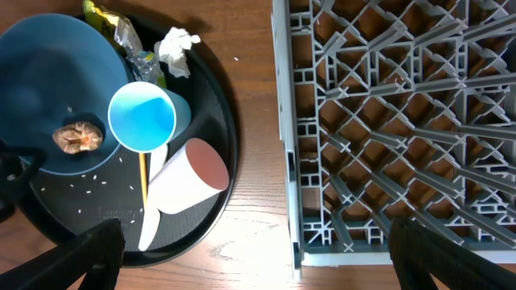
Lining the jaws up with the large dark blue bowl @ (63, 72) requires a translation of 0.28 m to the left and 0.01 m up.
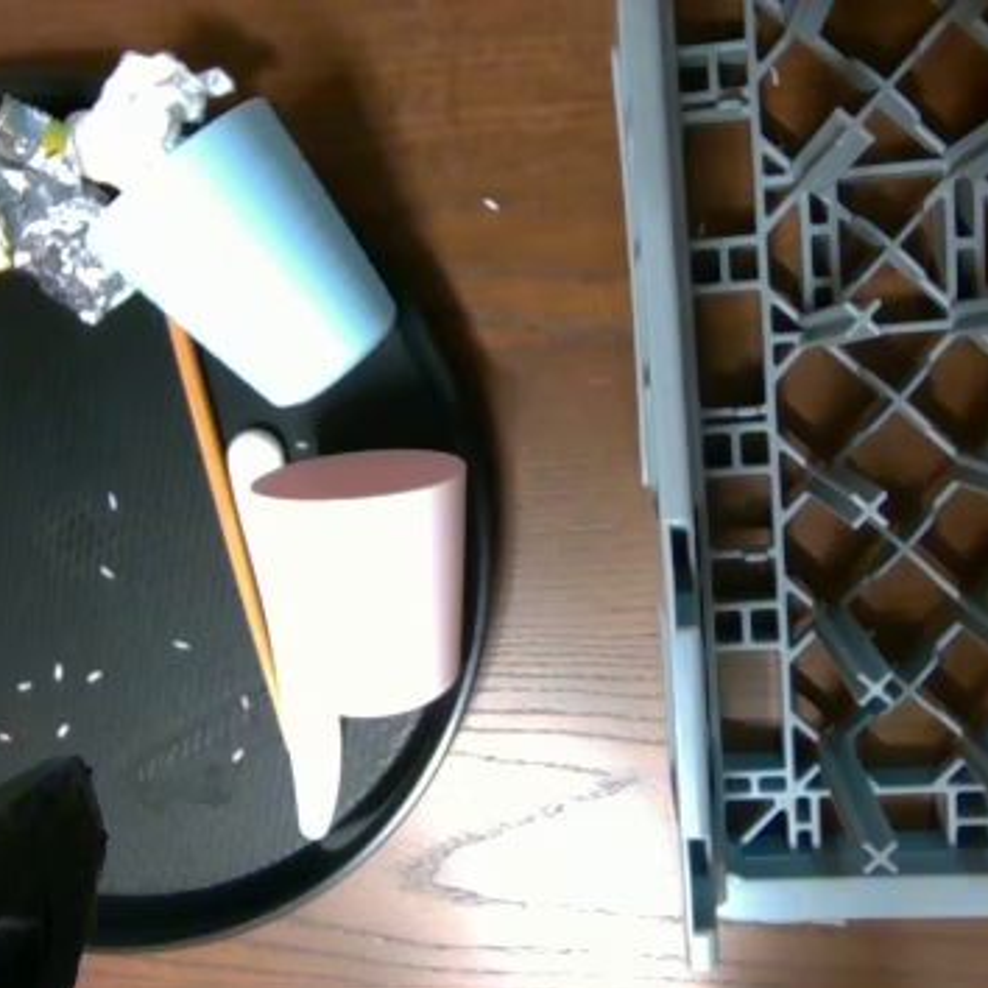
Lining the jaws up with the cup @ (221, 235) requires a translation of 0.11 m to the left and 0.03 m up.
